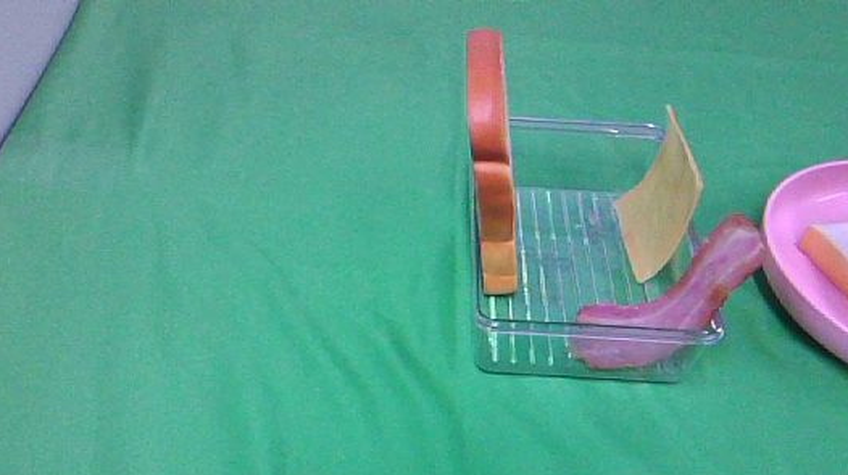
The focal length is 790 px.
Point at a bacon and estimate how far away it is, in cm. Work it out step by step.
Location: (729, 256)
Opposite edges: (582, 360), (763, 245)
Apparent size = sqrt((763 - 582)**2 + (360 - 245)**2) = 214 px
Physical size ~ 11.2 cm
Distance = focal length * physical size / apparent size = 790 * 11.2 / 214 = 41.3 cm
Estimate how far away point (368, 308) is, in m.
0.49
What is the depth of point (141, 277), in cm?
49.8
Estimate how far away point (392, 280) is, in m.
0.51
